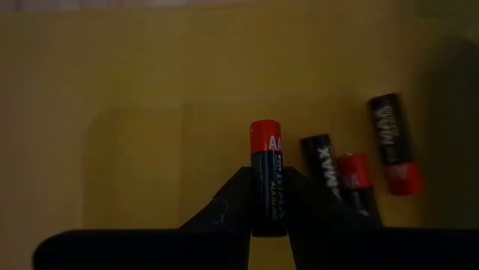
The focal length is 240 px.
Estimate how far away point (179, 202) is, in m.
0.12
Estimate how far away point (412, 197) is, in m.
0.13
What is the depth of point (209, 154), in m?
0.13
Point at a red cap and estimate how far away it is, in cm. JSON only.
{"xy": [266, 136], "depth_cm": 9.3}
